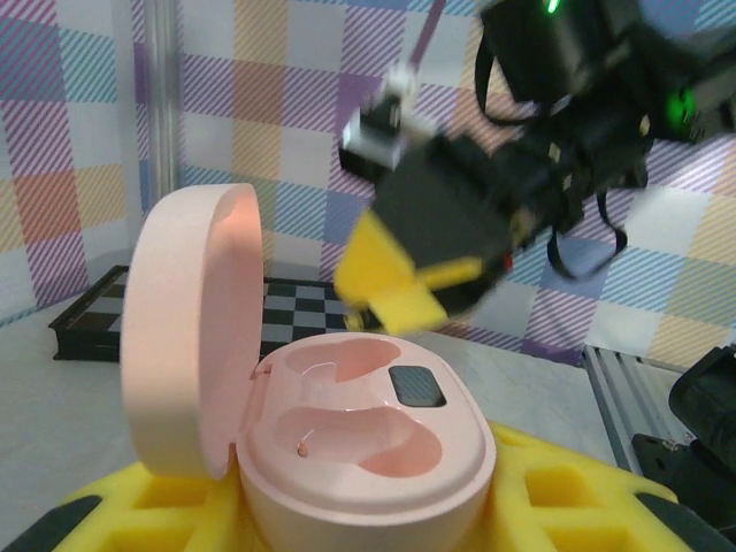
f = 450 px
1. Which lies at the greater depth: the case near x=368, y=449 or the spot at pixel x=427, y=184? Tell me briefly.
The spot at pixel x=427, y=184 is the farther one.
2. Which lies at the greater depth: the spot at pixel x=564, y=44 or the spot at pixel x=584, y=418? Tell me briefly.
The spot at pixel x=584, y=418 is the farther one.
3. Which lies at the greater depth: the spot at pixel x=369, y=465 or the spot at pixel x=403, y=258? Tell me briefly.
The spot at pixel x=403, y=258 is the farther one.
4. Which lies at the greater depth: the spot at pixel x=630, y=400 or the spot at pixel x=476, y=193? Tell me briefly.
The spot at pixel x=630, y=400 is the farther one.
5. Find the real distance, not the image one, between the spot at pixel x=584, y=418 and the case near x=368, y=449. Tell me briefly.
About 540 mm apart.
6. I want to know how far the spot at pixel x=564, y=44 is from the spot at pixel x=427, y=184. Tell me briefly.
Best guess: 109 mm.
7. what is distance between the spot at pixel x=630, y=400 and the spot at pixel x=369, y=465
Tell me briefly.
About 614 mm, straight-line.
